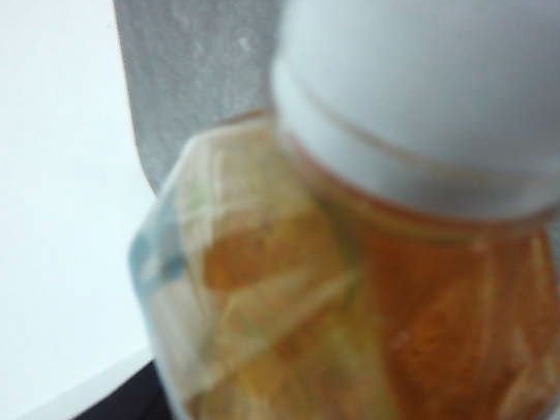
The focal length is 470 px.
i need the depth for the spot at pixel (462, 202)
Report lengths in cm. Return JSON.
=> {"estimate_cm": 27.6}
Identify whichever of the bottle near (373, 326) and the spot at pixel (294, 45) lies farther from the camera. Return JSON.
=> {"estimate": "spot at pixel (294, 45)"}
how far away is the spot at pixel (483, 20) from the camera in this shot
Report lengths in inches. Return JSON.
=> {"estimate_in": 9.6}
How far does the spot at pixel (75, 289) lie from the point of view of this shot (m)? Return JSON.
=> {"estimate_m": 0.802}
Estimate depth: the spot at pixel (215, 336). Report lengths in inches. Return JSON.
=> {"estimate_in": 5.8}
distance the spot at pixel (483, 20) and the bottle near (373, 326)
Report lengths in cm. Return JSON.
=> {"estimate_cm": 16.9}
